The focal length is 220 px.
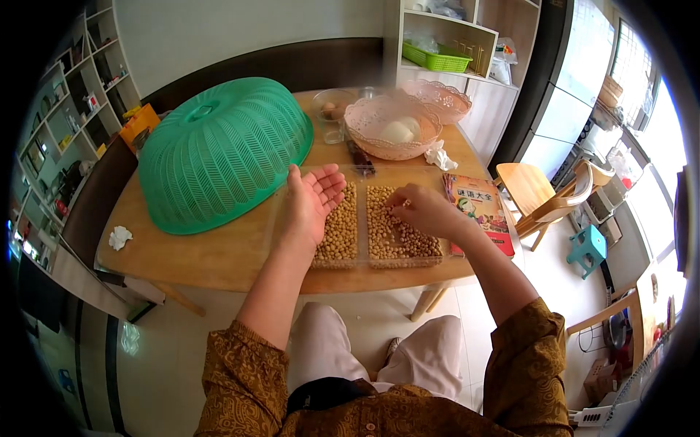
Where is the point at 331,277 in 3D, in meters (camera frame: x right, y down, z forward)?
(-0.032, 0.096, 0.371)

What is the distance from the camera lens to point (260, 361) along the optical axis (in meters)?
0.228

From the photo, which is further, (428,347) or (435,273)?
(428,347)

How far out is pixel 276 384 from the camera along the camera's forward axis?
0.768 ft

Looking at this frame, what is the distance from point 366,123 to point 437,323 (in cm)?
62.3

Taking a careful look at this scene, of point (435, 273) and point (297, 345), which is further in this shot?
point (297, 345)

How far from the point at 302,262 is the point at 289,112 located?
1.273 ft

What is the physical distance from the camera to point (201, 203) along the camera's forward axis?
39.4cm

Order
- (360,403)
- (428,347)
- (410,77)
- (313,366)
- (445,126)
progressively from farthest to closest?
1. (410,77)
2. (445,126)
3. (428,347)
4. (313,366)
5. (360,403)

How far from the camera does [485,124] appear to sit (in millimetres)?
1122

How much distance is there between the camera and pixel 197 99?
513mm

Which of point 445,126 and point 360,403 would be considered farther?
point 445,126

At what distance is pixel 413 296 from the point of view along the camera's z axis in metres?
1.004

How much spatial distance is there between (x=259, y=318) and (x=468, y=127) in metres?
1.393

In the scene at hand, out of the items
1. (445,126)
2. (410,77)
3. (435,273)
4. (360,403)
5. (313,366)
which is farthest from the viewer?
(410,77)

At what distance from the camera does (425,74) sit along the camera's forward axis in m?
0.906

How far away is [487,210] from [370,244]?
279mm

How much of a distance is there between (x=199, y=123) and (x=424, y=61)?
38.88 inches

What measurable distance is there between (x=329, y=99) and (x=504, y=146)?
126.1cm

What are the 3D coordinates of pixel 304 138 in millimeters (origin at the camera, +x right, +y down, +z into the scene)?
(-122, -220, 559)

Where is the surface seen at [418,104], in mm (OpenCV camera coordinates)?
(195, -335, 558)

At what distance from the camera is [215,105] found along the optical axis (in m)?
0.471

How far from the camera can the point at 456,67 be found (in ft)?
2.712
